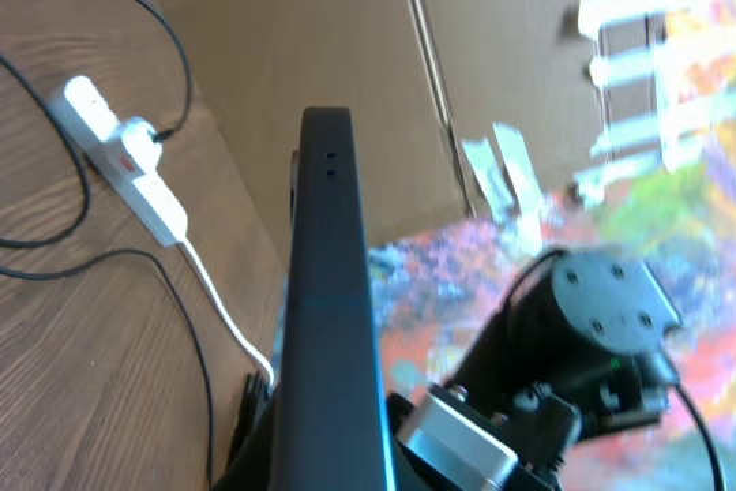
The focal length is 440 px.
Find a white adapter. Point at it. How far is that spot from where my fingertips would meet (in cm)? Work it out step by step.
Where the fingertips would meet: pixel (324, 403), depth ≈ 9.5 cm
White adapter: pixel (116, 143), depth ≈ 43.9 cm
Forward = object depth − fingertip depth = 43.9 − 9.5 = 34.4 cm
Right of the fingertips ≈ -21.0 cm
Down from the fingertips ≈ -13.6 cm
Straight-line distance = √(forward² + right² + down²) = √(34.4² + (-21.0)² + (-13.6)²) = 42.5 cm
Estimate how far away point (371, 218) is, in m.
0.994
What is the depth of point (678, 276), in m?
1.066
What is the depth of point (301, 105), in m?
0.878
